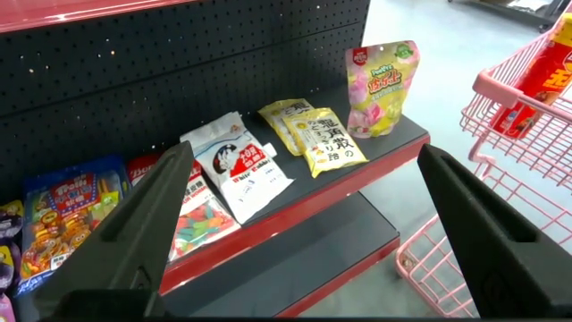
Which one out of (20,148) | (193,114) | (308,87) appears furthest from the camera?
(308,87)

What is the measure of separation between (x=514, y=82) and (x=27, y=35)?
825 millimetres

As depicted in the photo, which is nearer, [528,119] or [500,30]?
[528,119]

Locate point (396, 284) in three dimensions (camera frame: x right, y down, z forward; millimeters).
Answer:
(363, 388, 954)

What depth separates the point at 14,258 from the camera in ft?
1.515

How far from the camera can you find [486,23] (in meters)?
2.724

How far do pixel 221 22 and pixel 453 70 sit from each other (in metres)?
2.051

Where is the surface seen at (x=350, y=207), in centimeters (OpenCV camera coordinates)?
(22.9, 14.2, 102.5)

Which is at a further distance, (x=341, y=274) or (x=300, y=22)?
(x=341, y=274)

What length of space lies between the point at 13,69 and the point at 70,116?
0.103 m

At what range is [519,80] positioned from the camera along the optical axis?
52.7 centimetres

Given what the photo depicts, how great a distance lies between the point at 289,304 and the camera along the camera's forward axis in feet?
2.634

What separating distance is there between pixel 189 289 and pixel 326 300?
16.43 inches

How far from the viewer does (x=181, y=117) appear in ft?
2.134

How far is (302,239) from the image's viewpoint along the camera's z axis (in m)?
0.939

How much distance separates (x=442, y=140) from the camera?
4.935ft

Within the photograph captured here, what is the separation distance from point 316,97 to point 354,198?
0.427 meters

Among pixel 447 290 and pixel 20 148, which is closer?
pixel 20 148

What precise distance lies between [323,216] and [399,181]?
42.8cm

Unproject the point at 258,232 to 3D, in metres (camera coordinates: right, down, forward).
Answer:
(-0.050, 0.120, 0.535)

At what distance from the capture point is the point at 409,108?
1.712m

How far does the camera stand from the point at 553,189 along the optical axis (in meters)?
1.335

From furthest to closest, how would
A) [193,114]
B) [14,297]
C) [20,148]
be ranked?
1. [193,114]
2. [20,148]
3. [14,297]
